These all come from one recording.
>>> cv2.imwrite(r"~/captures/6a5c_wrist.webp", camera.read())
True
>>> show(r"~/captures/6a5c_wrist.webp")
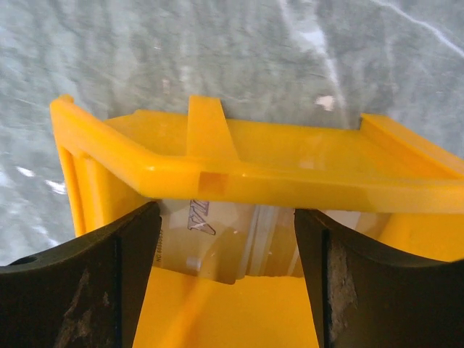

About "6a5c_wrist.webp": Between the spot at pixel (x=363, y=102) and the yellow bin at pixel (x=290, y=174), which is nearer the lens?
the yellow bin at pixel (x=290, y=174)
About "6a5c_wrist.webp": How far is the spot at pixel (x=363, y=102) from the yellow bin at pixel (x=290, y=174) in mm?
about 97 millimetres
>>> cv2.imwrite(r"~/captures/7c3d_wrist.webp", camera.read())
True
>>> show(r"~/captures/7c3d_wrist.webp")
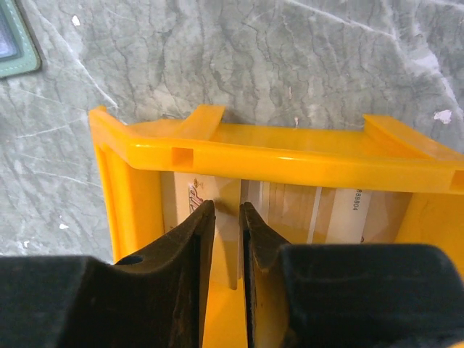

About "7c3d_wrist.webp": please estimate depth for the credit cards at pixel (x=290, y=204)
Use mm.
about 172 millimetres
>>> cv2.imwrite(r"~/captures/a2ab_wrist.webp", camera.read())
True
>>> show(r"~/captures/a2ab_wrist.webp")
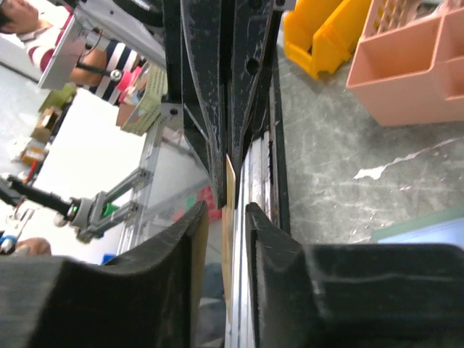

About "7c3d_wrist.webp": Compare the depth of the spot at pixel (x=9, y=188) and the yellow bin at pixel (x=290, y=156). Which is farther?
the spot at pixel (x=9, y=188)
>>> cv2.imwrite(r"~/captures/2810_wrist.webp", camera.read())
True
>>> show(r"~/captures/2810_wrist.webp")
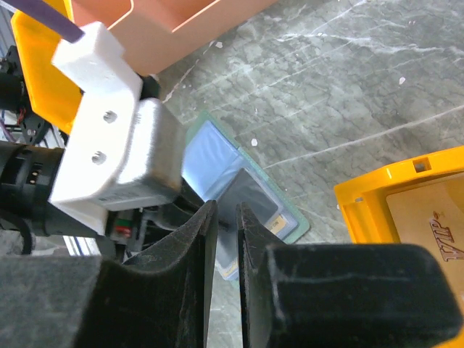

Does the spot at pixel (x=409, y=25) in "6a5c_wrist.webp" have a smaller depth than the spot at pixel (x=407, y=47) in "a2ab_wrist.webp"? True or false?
true
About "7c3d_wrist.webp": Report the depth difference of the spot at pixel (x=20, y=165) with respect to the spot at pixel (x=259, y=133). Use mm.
about 35 millimetres
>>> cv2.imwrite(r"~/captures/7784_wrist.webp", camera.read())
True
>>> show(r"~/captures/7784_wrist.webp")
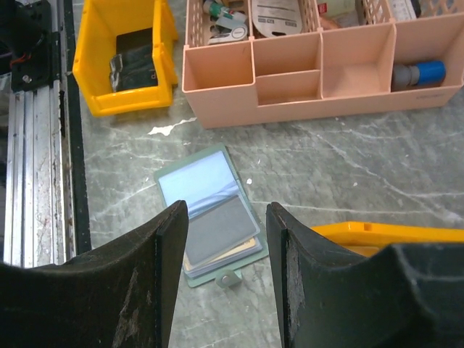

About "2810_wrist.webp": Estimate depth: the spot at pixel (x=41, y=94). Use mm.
about 351 millimetres
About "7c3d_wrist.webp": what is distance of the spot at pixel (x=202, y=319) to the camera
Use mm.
about 108 millimetres
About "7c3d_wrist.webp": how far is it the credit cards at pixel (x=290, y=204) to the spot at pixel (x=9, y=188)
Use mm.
about 186 millimetres
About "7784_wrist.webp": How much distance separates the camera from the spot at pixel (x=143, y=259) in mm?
about 82 millimetres
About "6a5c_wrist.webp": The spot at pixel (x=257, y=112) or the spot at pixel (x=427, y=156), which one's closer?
the spot at pixel (x=427, y=156)
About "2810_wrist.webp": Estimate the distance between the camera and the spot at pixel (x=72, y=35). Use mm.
about 106 millimetres
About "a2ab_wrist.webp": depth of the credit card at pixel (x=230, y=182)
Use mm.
about 157 millimetres
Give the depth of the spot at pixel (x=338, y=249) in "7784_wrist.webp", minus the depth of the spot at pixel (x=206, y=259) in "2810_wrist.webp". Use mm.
-26 millimetres
